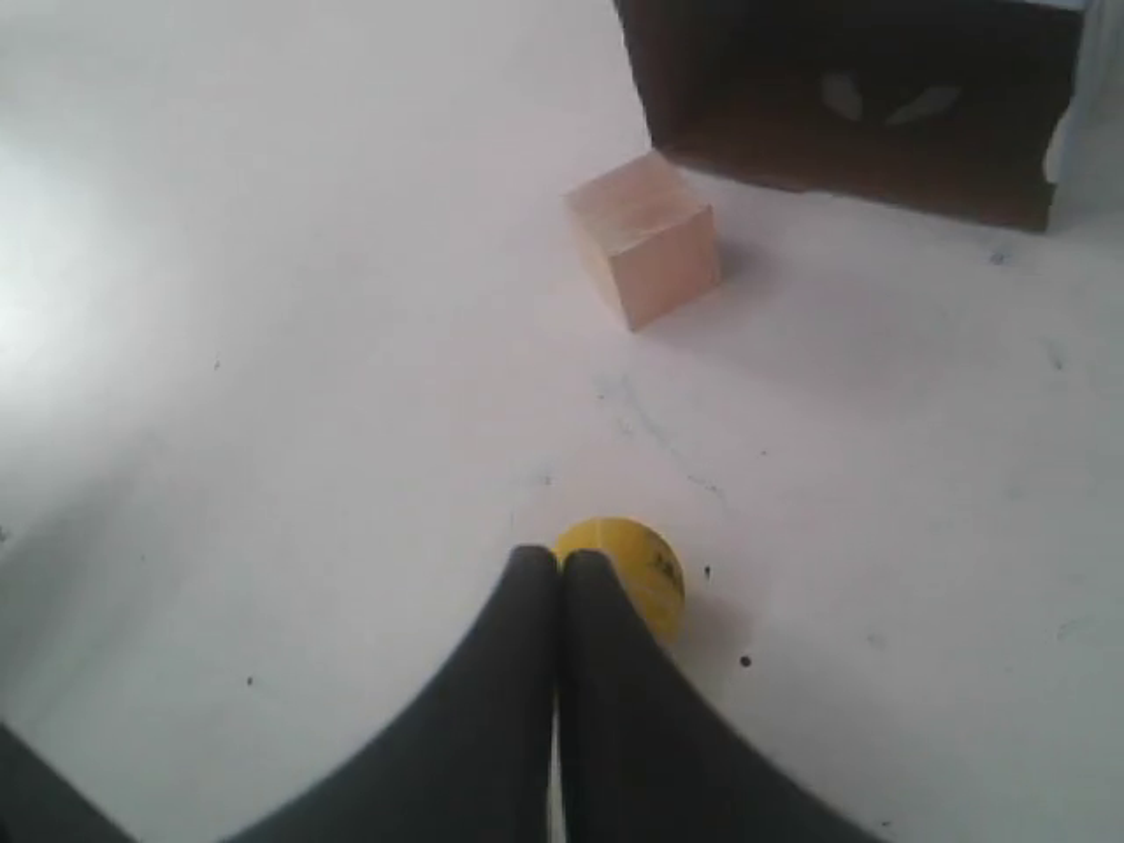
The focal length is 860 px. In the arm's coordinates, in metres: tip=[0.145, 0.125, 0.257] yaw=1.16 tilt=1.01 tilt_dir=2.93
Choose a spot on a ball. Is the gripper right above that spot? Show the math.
Ball: at (640, 564)
Going straight down, the gripper lands: below the picture
Offset right in the picture ≈ -0.024 m
Offset up in the picture ≈ 0.095 m
Picture right, in the arm's axes = (cos(yaw), sin(yaw)) = (cos(1.16), sin(1.16)) = (0.399, 0.917)
Picture up, in the arm's axes = (-sin(yaw), cos(yaw)) = (-0.917, 0.399)
Move = offset right × picture right + offset up × picture up = -0.024 × (0.399, 0.917) + 0.095 × (-0.917, 0.399) = (-0.097, 0.016) m
Goal = tip + move = (0.145, 0.125) + (-0.097, 0.016) = (0.048, 0.141) m
Length of the move = √((-0.097)² + 0.016²) = 0.098 m
Lined up (within 0.02 m)? 0.098 ≥ 0.02, so no
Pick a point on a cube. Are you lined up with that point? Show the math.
Cube: at (643, 236)
Going straight down, the gripper lands: below the picture
Offset right in the picture ≈ -0.013 m
Offset up in the picture ≈ 0.268 m
Picture right, in the arm's axes = (cos(yaw), sin(yaw)) = (cos(1.16), sin(1.16)) = (0.399, 0.917)
Picture up, in the arm's axes = (-sin(yaw), cos(yaw)) = (-0.917, 0.399)
Move = offset right × picture right + offset up × picture up = -0.013 × (0.399, 0.917) + 0.268 × (-0.917, 0.399) = (-0.251, 0.095) m
Goal = tip + move = (0.145, 0.125) + (-0.251, 0.095) = (-0.106, 0.220) m
Length of the move = √((-0.251)² + 0.095²) = 0.268 m
Lined up (within 0.02 m)? 0.268 ≥ 0.02, so no
